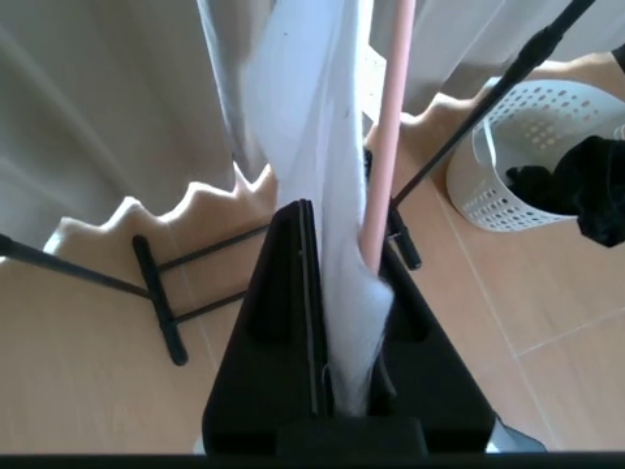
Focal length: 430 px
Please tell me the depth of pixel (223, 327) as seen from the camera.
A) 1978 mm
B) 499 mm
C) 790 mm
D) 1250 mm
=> D)
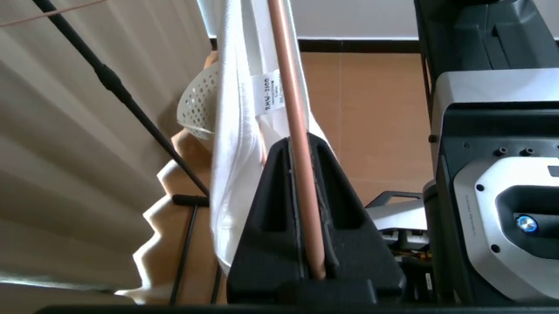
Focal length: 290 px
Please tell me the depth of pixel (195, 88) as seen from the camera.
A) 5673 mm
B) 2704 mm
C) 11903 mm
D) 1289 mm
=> D)
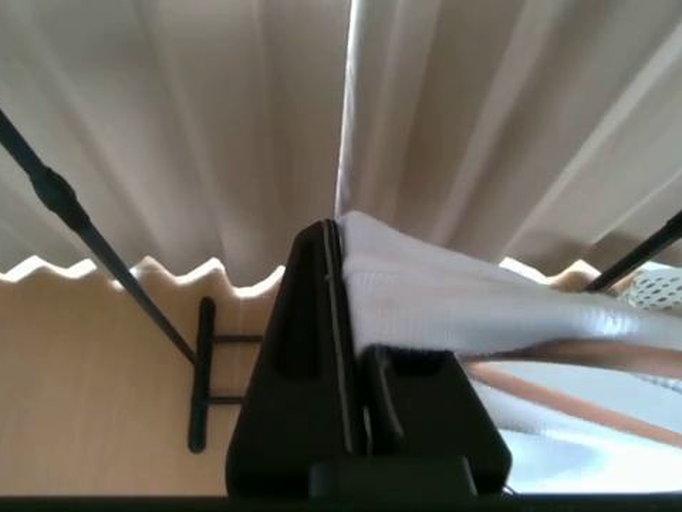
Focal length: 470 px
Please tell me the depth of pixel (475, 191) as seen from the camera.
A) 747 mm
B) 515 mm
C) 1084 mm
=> C)
